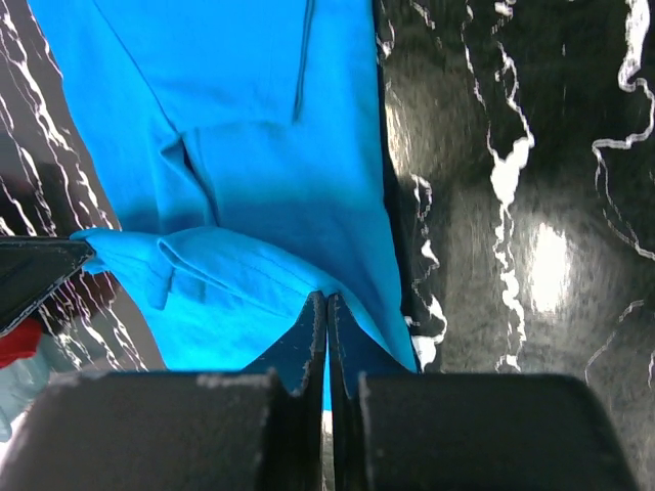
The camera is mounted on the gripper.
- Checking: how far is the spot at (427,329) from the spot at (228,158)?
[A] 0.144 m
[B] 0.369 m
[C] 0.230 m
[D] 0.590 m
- A
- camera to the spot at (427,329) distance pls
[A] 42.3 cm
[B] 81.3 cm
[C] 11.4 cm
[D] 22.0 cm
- D
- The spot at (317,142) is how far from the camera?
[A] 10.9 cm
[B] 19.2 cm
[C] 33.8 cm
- B
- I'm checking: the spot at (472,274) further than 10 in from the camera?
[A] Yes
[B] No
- B
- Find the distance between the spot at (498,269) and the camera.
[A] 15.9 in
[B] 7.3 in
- B
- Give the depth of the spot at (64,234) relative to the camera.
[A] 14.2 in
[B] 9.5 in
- A
